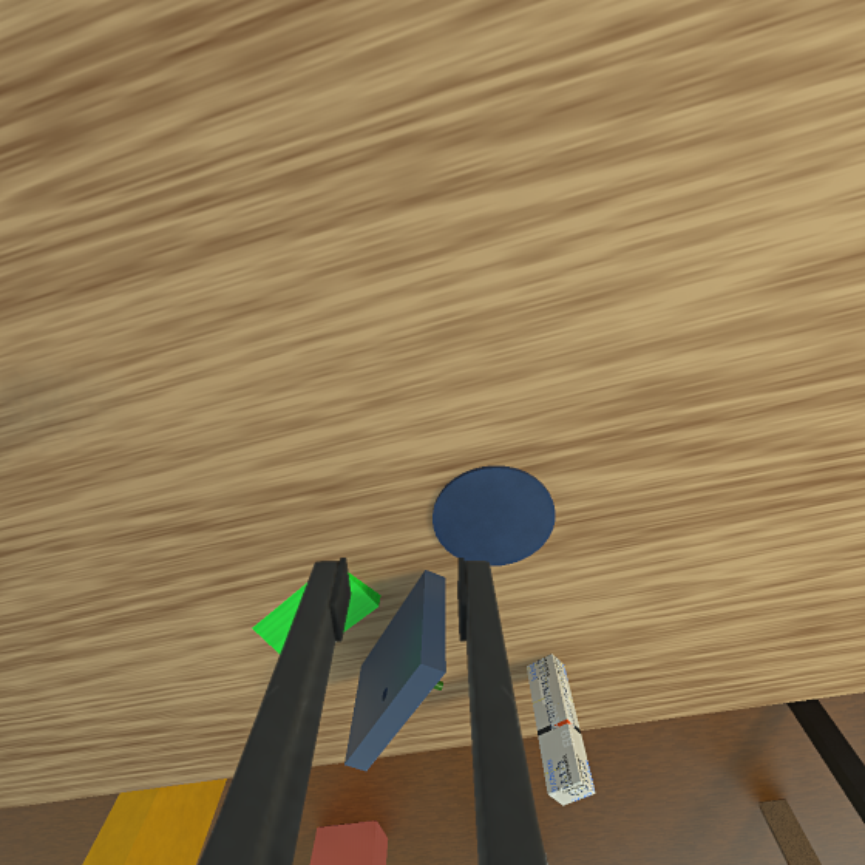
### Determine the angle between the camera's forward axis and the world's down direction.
28 degrees

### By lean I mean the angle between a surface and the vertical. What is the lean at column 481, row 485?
90 degrees

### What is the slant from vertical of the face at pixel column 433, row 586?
0 degrees

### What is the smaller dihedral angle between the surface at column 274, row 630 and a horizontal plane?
13 degrees

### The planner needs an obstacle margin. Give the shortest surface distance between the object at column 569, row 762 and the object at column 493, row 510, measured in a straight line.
13.1 cm

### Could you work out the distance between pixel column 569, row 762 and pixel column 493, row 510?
21.8 cm

